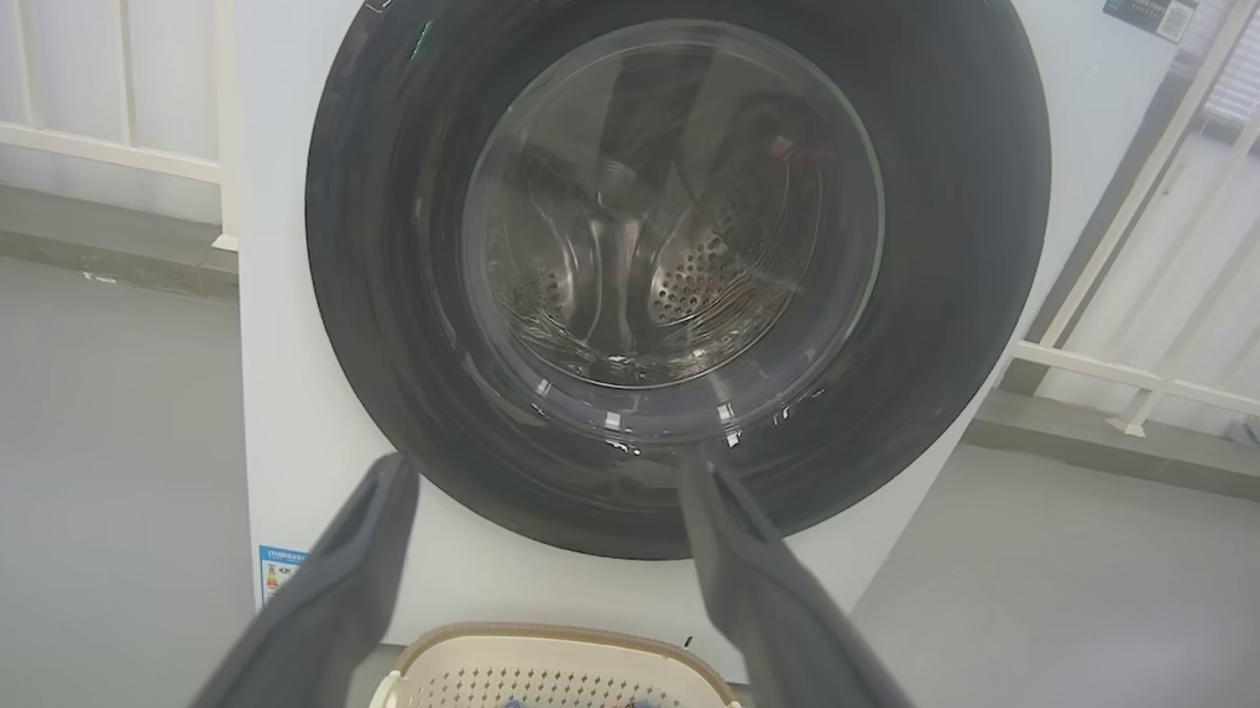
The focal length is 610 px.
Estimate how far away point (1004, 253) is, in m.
0.39
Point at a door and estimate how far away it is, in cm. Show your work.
Location: (367, 235)
Edges: (307, 242), (1042, 242)
Size in pixels = 1042 − 307 = 735 px
True size ≈ 47.5 cm
Depth = focal length × true size ÷ size in pixels = 610 × 47.5 ÷ 735 = 39.4 cm
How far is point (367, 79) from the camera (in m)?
0.35
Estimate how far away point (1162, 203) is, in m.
1.32
